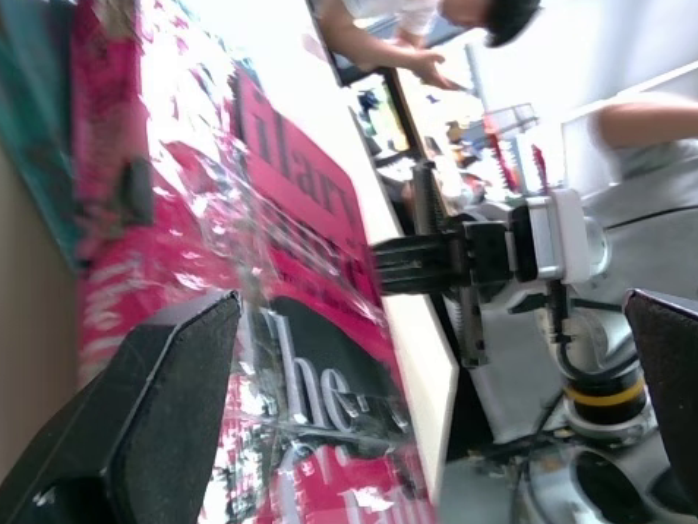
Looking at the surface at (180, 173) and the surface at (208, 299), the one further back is the surface at (180, 173).
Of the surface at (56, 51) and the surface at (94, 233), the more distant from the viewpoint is the surface at (56, 51).
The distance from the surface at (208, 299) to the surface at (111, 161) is 11.0 centimeters.
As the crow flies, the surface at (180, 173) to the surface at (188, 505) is 13.2 centimeters.
